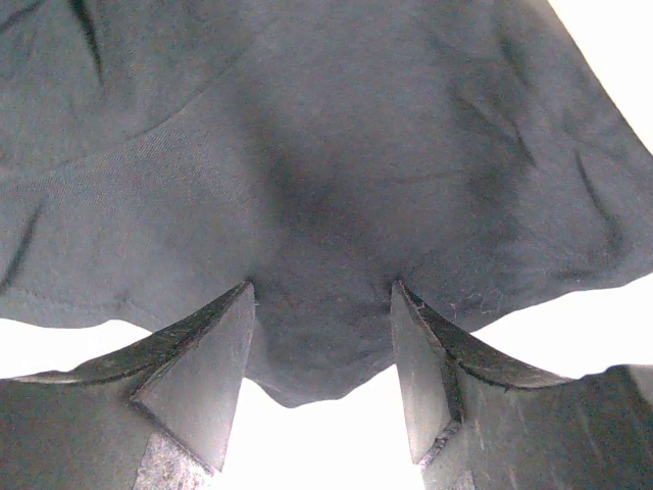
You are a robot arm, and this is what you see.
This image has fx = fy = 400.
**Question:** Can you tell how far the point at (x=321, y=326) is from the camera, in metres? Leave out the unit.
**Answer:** 0.161

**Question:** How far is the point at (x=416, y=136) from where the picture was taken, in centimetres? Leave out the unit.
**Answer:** 12.5

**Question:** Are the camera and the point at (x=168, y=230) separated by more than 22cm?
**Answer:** no

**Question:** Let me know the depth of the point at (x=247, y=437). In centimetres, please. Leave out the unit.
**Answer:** 23.5

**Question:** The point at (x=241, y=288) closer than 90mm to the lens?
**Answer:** no

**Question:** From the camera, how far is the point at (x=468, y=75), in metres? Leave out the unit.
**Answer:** 0.112

